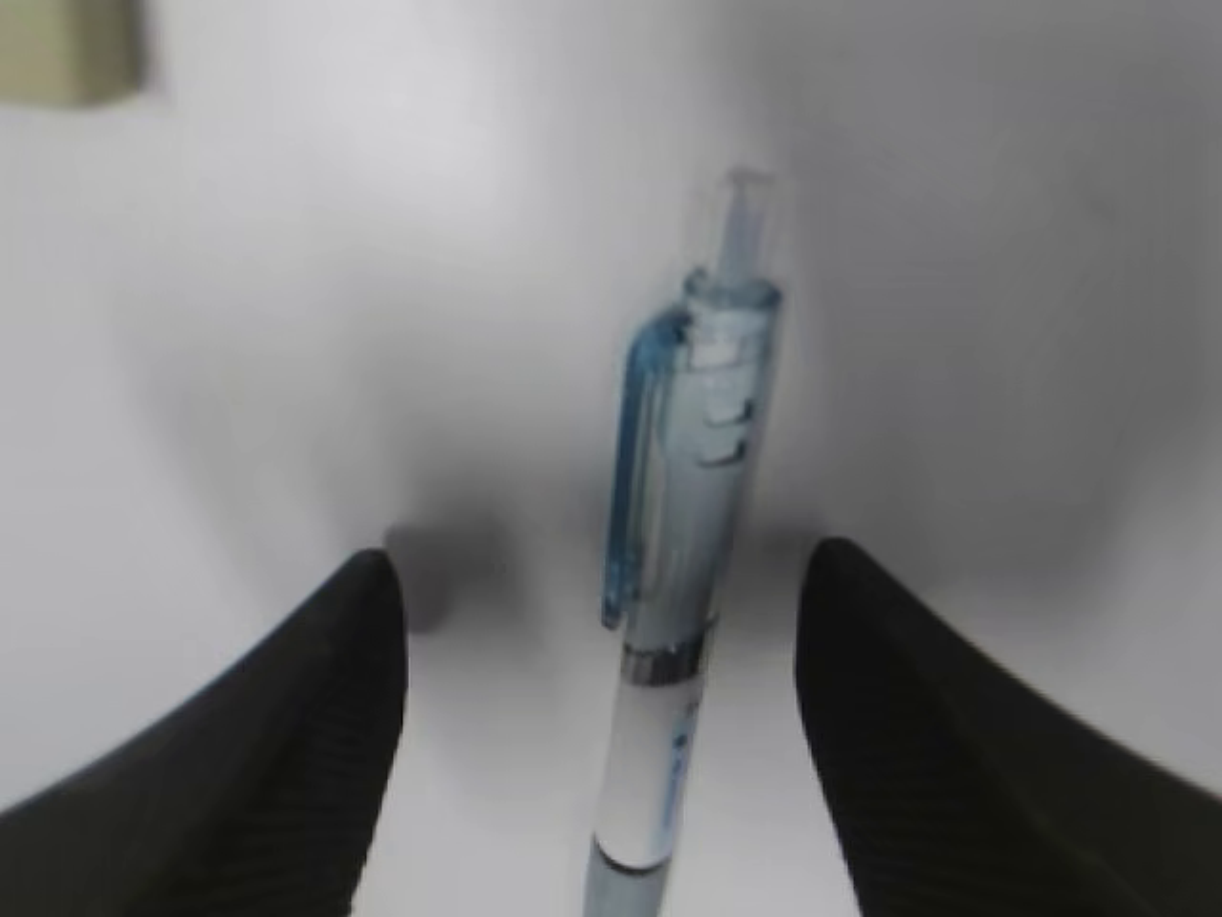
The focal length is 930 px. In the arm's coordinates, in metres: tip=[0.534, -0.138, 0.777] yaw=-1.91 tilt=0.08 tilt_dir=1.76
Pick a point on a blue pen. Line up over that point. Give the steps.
Blue pen: at (697, 377)
Where the gripper would land: (606, 614)
Error right in the image ≈ 0.011 m
Error up in the image ≈ 0.032 m
Image right, in the arm's axes = (cos(yaw), sin(yaw)) = (cos(-1.91), sin(-1.91)) = (-0.333, -0.943)
Image up, in the arm's axes = (-sin(yaw), cos(yaw)) = (0.943, -0.333)
Move = error right · image right + error up · image up = 0.011 · (-0.333, -0.943) + 0.032 · (0.943, -0.333) = (0.027, -0.021) m
Goal = tip + move = (0.534, -0.138) + (0.027, -0.021) = (0.561, -0.159) m
Length of the move = √(0.027² + (-0.021)²) = 0.034 m
Lined up before moving (within 0.02 m)? 0.034 ≥ 0.02, so no
